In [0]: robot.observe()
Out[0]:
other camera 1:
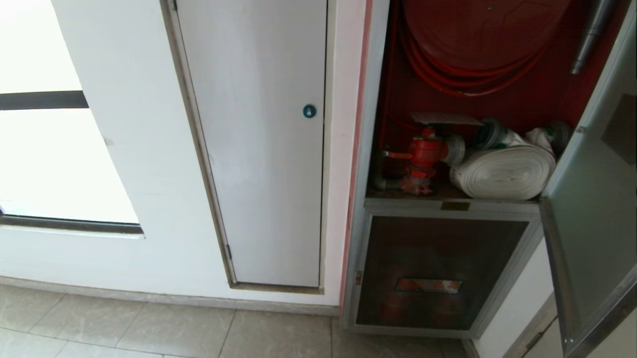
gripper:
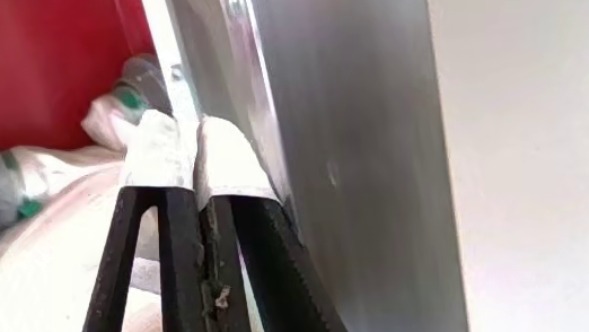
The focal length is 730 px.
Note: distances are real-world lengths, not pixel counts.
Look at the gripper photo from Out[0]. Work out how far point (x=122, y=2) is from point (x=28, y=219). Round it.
It comes to 0.26 metres.
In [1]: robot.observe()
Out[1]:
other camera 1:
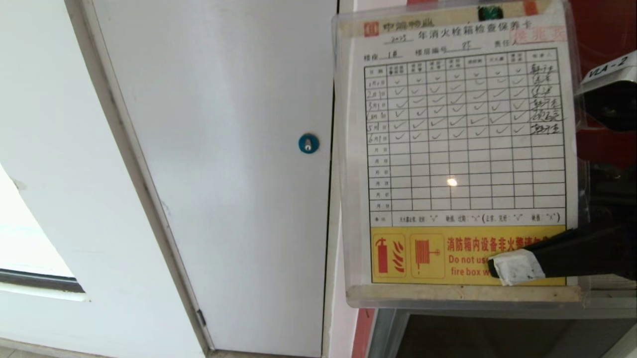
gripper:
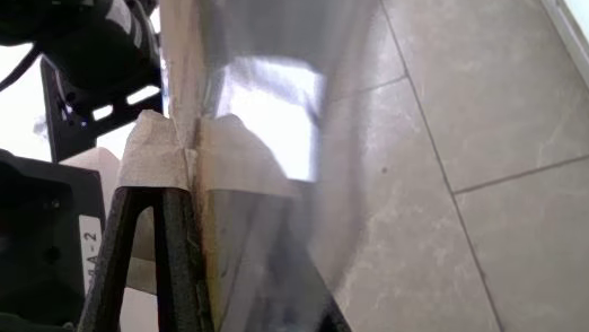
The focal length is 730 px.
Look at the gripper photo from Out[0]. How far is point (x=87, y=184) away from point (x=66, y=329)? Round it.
About 0.15 metres apart.
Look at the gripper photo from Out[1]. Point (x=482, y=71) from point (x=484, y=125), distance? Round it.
Straight line: 0.13 metres.
